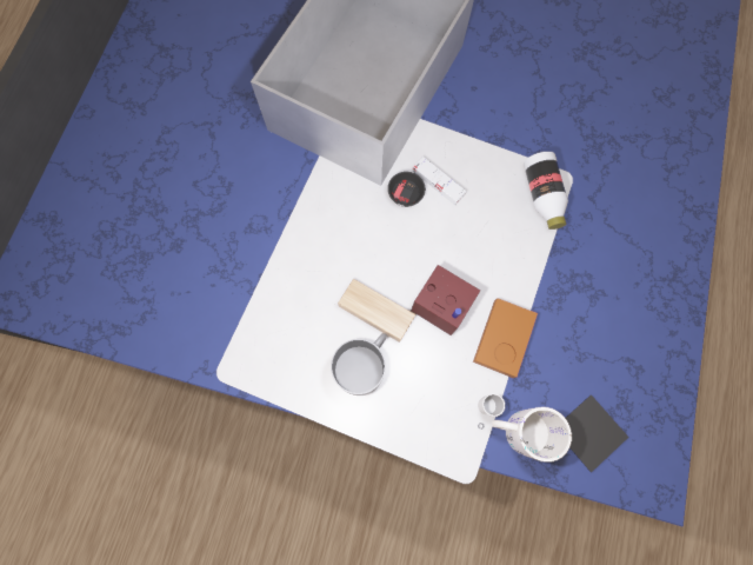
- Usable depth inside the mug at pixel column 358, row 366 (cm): 7
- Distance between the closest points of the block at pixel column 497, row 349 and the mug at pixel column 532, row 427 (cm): 5
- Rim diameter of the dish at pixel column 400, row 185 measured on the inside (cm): 6
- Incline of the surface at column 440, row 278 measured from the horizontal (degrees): 1
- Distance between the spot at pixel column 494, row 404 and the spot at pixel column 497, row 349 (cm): 9
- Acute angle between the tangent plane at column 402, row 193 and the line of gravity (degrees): 90
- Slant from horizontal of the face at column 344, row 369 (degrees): 0
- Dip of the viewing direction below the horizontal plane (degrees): 75
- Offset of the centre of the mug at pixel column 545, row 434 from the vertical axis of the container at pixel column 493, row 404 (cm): 8
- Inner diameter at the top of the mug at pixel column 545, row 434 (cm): 7
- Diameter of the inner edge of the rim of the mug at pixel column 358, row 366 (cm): 8
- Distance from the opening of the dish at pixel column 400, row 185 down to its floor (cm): 2
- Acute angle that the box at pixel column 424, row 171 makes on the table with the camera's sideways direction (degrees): 42
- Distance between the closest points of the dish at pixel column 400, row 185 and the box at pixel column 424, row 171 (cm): 1
